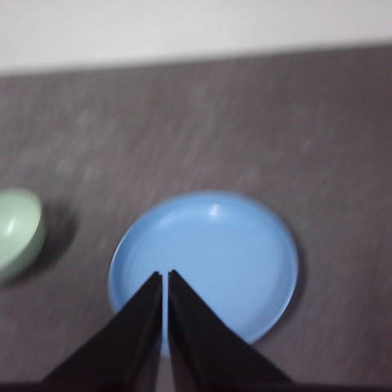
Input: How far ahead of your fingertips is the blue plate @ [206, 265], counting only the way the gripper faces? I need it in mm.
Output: Around 255 mm
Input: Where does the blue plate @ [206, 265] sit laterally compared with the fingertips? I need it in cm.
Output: Right by 5 cm
